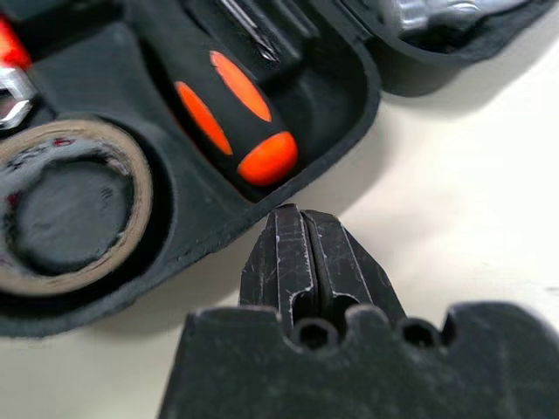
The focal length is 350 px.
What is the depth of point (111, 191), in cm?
11.1
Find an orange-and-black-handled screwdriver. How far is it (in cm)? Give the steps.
Location: (253, 141)
Endpoints: (183, 104), (240, 69)
Size in the image = √((240 − 183)² + (104 − 69)²) = 67 px
Actual size ≈ 2.4 cm
Distance from the camera = focal length × actual size / size in the image = 350 × 2.4 / 67 = 12.5 cm
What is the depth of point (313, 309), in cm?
6.8
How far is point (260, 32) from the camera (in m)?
0.138
